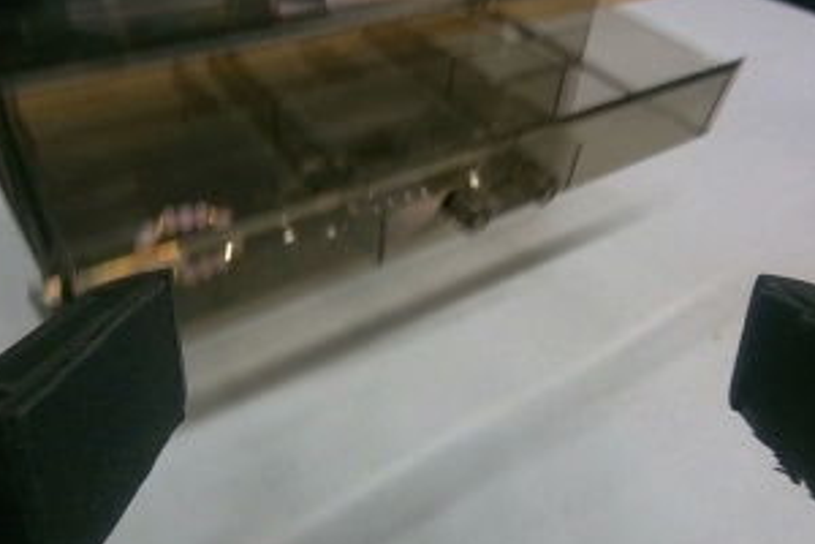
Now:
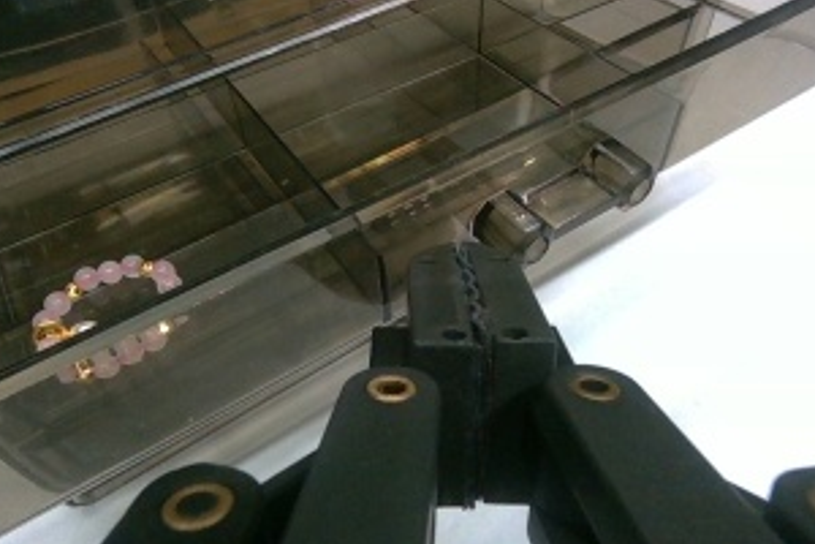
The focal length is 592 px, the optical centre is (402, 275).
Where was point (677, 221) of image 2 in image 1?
[561, 222]
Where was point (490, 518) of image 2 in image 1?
[393, 389]
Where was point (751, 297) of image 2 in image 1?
[604, 273]
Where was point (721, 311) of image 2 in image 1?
[581, 279]
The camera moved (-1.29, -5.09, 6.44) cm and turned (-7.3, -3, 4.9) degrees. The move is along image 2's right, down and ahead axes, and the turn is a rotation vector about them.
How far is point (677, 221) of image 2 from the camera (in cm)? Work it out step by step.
Same point in image 1: (561, 222)
Lens distortion: small
With the camera's turn undone = (561, 222) rotated by (7.3, 3, -4.9) degrees = (590, 128)
Disparity in y = 128 - 221 = -93 px
Pixels from centre = 128 - 275 = -147 px
Depth = (focal length * move down - pixels from centre * move ahead) / disparity = (592 * (-5.09) - (-147) * 6.44) / (-93) = (-3013.28 - (-946.68)) / (-93) = -2066.6 / (-93) = 22.2 cm
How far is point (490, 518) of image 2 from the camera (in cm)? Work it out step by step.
Same point in image 1: (393, 389)
Lens distortion: small
With the camera's turn undone = (393, 389) rotated by (7.3, 3, -4.9) degrees = (430, 311)
Disparity in y = 311 - 518 = -207 px
Pixels from centre = 311 - 275 = 36 px
Depth = (focal length * move down - pixels from centre * move ahead) / disparity = (592 * (-5.09) - 36 * 6.44) / (-207) = (-3013.28 - 231.84) / (-207) = -3245.12 / (-207) = 15.7 cm
